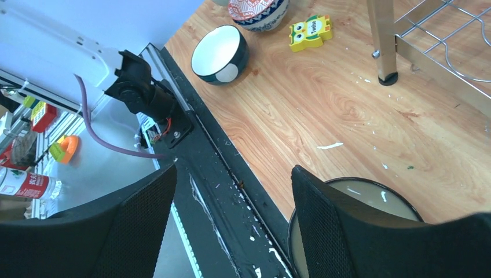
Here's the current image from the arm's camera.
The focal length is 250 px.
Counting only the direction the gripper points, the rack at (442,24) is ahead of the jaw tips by 9.4 in.
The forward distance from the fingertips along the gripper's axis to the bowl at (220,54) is 14.2 in.
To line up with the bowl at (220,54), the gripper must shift left.
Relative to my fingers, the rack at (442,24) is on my right.
